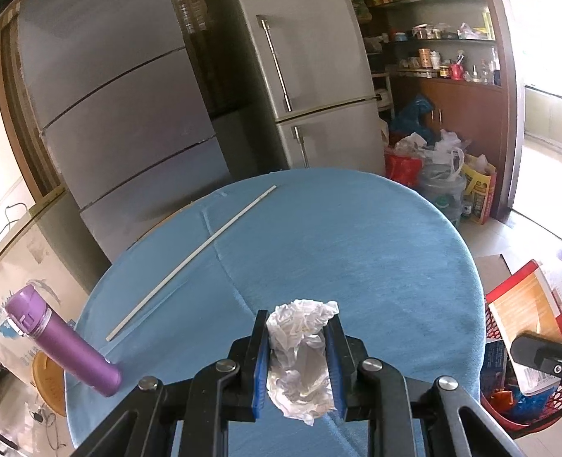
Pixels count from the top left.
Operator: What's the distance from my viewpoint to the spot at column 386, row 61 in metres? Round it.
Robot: 1.34
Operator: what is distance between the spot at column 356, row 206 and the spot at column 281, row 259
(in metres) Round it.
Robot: 0.20
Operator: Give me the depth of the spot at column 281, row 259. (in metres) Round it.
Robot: 0.44
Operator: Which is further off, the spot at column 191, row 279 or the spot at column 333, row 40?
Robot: spot at column 333, row 40
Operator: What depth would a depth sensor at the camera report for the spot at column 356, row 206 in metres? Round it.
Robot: 0.52
